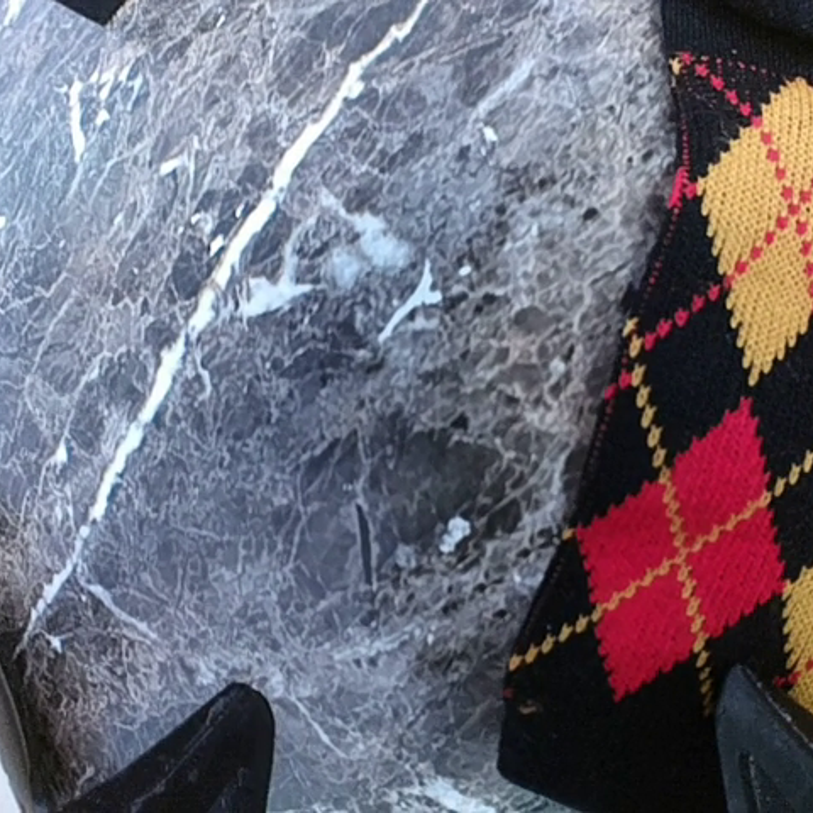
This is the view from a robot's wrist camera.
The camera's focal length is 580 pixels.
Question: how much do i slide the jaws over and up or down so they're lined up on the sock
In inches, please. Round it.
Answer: Right by 2 inches; up by 2 inches.

